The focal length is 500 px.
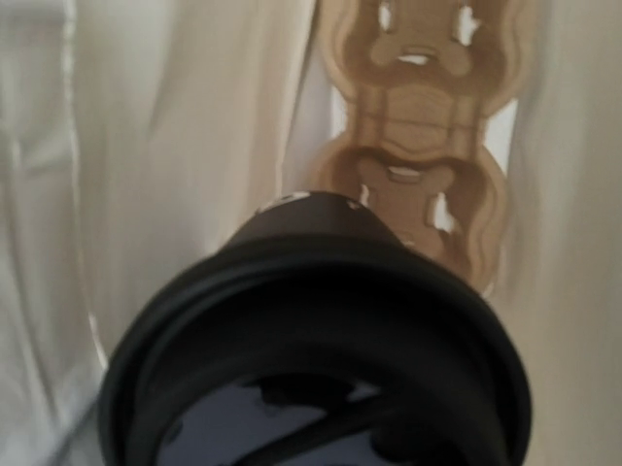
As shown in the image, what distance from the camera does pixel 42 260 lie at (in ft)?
0.829

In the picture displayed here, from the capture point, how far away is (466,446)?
0.071m

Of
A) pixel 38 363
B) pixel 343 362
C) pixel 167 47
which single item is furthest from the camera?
pixel 38 363

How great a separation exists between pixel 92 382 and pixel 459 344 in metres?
0.268

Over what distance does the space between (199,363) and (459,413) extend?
0.130 feet

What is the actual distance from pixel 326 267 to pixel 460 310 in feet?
0.083

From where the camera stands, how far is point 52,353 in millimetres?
271

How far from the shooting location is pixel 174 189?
0.266 meters

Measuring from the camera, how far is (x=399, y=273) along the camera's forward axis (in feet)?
0.259

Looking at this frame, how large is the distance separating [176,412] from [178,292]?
0.061 feet

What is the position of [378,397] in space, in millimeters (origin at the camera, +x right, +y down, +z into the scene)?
(11, 24, 70)

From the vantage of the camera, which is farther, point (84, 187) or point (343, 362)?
point (84, 187)

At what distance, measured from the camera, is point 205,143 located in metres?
0.264

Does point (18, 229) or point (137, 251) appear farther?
point (137, 251)

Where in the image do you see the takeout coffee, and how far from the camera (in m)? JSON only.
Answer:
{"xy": [321, 359], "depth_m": 0.068}

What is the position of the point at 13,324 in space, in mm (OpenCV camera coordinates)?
(-168, 52, 257)

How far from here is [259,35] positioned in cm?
25.3

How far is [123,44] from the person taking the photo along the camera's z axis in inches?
9.14
